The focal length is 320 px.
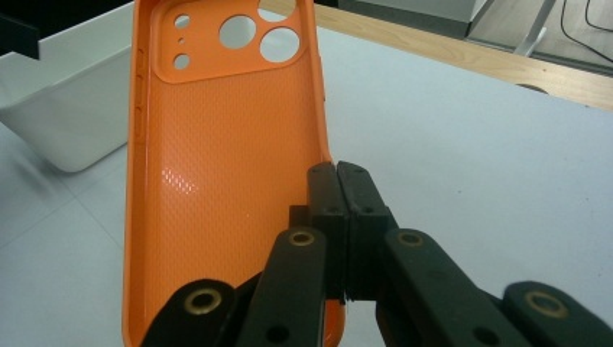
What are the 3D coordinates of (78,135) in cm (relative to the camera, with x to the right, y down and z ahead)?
(-21.8, -3.6, 29.9)

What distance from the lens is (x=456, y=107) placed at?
33.7 centimetres

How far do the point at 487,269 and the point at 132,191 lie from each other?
23.6cm

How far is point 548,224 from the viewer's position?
0.24 metres

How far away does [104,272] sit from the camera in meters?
0.25

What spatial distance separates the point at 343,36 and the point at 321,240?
1.437 ft

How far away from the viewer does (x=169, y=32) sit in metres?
0.18

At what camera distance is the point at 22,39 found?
23.6 centimetres

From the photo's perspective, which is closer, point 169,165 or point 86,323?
point 169,165

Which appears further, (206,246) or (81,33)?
(81,33)

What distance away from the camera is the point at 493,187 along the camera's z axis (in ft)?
0.89

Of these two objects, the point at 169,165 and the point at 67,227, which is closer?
the point at 169,165

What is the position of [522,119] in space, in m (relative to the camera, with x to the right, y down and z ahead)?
(0.221, -0.055, 0.318)

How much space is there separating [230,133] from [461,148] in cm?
23.4

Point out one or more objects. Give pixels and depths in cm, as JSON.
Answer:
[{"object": "bin", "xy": [65, 109], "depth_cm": 27.9}]

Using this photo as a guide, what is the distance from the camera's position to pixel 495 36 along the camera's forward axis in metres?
1.46

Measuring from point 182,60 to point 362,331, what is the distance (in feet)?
0.67

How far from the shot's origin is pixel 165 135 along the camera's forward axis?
0.542 feet
